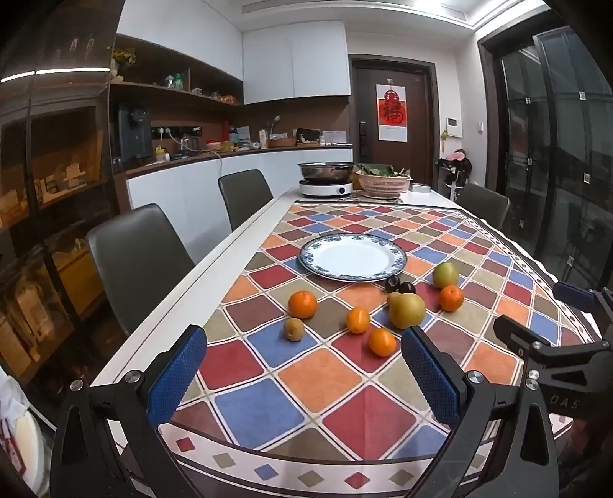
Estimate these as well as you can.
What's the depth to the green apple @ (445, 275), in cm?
~33.8 cm
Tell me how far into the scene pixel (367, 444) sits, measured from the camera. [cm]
~15.7 cm
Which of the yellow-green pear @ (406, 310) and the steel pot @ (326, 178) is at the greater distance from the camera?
The steel pot
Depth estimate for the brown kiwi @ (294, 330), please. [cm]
~27.5 cm
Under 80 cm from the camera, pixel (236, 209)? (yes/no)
No
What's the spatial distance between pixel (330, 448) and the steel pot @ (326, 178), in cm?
~97.8 cm
